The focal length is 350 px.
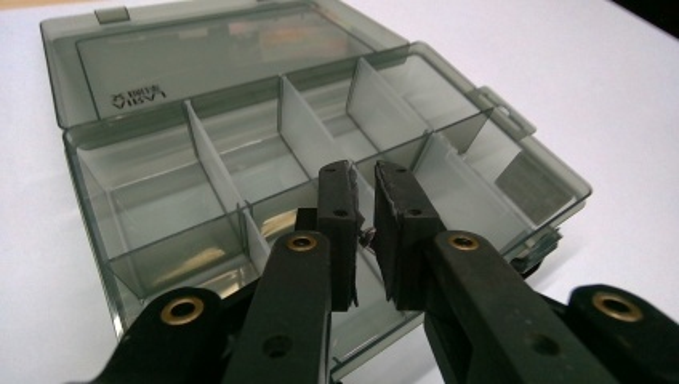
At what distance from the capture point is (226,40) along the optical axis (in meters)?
0.249

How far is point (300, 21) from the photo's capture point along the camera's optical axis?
27.4 cm

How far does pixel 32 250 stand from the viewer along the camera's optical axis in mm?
149

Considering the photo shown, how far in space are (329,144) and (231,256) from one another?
0.067 m

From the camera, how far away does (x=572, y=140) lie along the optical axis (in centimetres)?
24.9

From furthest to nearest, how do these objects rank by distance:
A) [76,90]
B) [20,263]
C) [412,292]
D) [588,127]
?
[588,127] → [76,90] → [20,263] → [412,292]

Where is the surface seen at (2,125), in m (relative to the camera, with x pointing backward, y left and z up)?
(-0.183, 0.178, 0.035)

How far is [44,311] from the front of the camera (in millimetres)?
136

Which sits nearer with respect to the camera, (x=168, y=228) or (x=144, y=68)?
(x=168, y=228)

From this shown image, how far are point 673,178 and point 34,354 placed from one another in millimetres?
372

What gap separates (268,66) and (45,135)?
0.437 feet

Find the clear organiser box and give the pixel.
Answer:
[241, 160]

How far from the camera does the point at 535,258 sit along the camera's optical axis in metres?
0.152

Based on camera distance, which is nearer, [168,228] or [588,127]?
[168,228]

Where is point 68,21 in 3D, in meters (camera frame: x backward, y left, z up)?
(-0.229, 0.180, 0.113)

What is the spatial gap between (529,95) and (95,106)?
294 millimetres

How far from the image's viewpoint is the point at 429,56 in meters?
0.213

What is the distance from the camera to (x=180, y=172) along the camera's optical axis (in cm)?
18.1
